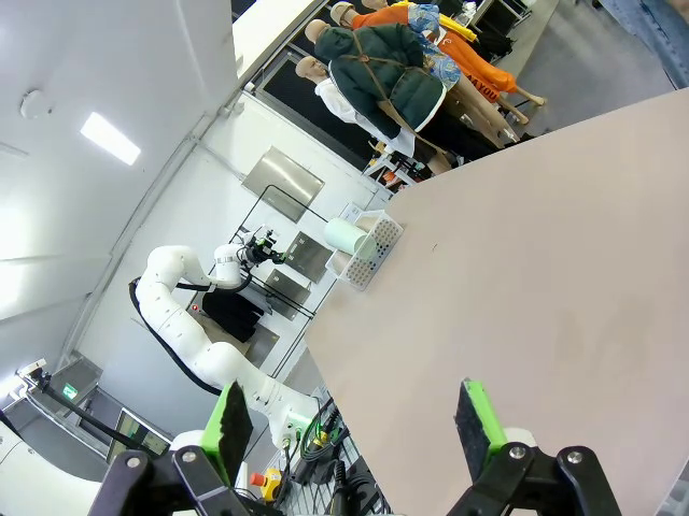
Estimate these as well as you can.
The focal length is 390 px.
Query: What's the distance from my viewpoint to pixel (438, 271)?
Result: Its depth is about 667 mm.
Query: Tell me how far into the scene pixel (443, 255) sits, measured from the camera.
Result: Estimated at 688 mm.
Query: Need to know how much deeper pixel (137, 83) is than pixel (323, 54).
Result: by 429 mm
